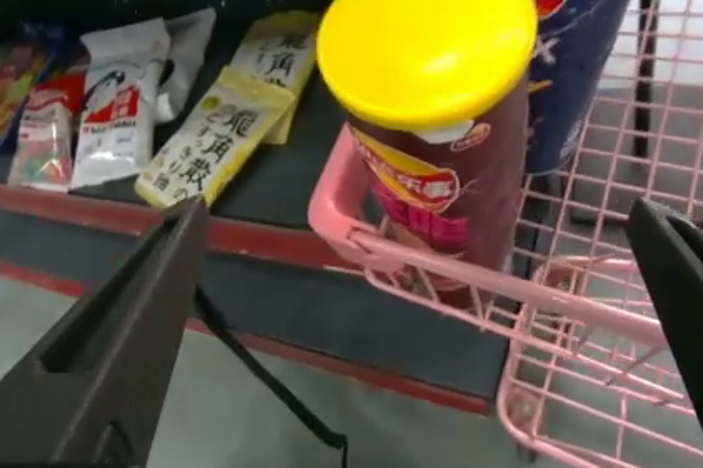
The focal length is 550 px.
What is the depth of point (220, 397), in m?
1.060
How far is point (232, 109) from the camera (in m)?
0.633
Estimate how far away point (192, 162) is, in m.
0.613
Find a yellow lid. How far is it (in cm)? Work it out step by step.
Pixel: (427, 34)
Edge pixels: (319, 39), (533, 39)
Apparent span = 533 - 319 = 214 px
True span ≈ 6.9 cm
Distance from the camera = focal length · true span / apparent span = 550 · 6.9 / 214 = 17.7 cm
